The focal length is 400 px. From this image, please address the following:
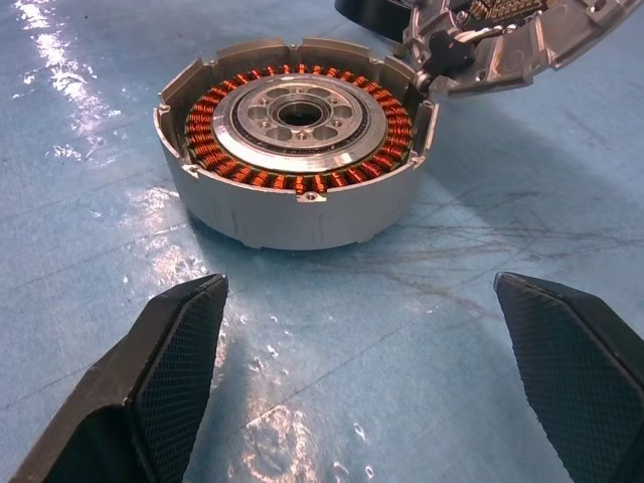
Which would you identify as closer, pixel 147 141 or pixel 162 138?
pixel 162 138

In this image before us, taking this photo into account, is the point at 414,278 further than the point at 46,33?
No

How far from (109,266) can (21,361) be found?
0.035 m

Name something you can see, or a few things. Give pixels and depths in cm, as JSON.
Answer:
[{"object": "housing", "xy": [298, 152], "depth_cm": 12.5}]

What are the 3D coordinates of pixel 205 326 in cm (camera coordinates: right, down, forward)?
(-2.4, 1.8, 8.6)

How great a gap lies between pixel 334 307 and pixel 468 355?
0.041 metres

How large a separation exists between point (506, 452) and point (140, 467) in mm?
84

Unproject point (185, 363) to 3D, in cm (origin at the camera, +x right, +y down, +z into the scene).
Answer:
(-2.5, 2.3, 7.5)

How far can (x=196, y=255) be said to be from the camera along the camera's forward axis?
0.131 meters

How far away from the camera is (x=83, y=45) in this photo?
8.53 inches

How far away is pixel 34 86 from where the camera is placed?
0.625 ft

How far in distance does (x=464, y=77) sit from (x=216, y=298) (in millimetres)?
105

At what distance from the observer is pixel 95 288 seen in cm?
12.2

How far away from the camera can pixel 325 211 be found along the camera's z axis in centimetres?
11.0

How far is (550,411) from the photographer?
0.079m

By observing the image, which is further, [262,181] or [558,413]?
[262,181]

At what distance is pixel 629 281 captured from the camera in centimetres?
13.1

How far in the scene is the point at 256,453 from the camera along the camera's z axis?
9.5 cm
